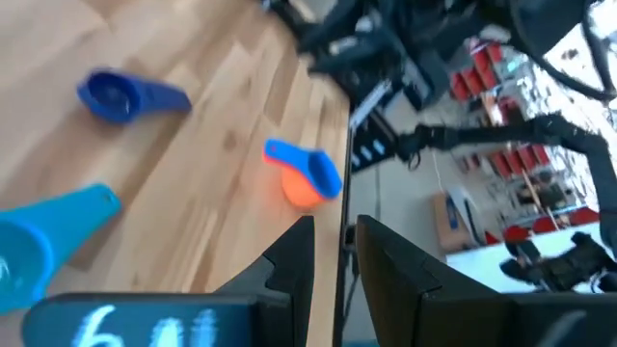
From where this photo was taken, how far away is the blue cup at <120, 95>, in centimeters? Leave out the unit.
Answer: 32.3
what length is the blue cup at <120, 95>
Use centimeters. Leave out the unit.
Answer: 12.5
